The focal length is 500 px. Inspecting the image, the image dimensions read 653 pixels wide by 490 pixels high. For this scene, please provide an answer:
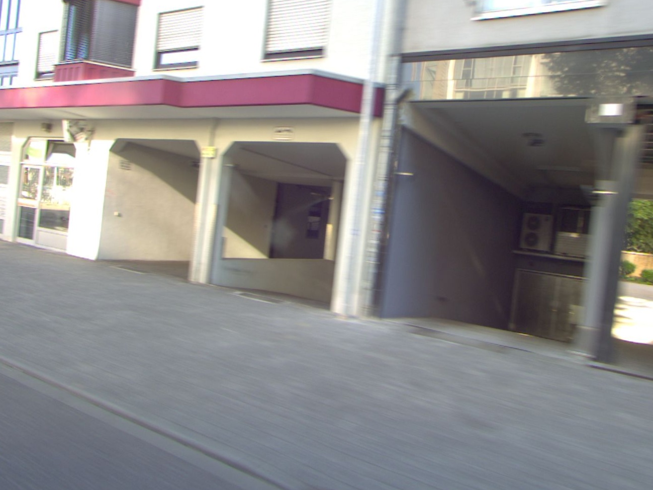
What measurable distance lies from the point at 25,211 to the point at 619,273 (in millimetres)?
14987

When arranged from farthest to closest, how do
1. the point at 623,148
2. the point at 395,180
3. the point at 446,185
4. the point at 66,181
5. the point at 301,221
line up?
the point at 301,221, the point at 66,181, the point at 446,185, the point at 395,180, the point at 623,148

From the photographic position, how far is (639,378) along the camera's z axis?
634 centimetres

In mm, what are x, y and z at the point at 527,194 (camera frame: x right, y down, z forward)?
(7506, -1800, 18336)

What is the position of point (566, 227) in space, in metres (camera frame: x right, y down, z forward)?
(8.23, -0.58, 16.83)

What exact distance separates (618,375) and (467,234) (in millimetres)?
6409

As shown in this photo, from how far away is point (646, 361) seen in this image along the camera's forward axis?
736cm

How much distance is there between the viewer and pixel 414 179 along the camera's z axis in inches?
360

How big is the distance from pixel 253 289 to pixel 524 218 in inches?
440

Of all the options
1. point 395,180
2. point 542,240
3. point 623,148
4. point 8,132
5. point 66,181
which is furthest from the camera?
point 542,240

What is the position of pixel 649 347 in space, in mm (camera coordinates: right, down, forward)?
(5806, 1774, 8809)

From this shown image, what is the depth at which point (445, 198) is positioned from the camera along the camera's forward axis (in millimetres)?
10697

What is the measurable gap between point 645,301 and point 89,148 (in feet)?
64.5

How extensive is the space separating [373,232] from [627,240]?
3.66m

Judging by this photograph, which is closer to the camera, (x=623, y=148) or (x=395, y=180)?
(x=623, y=148)

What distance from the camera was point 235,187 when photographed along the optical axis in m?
16.3

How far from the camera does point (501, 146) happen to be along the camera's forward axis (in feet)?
38.3

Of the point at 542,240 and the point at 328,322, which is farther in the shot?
the point at 542,240

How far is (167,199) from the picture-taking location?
13954mm

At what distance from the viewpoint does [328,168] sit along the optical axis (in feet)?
41.6

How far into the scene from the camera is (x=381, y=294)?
8.28m

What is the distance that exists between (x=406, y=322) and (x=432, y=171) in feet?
10.3

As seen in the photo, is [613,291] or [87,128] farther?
[87,128]
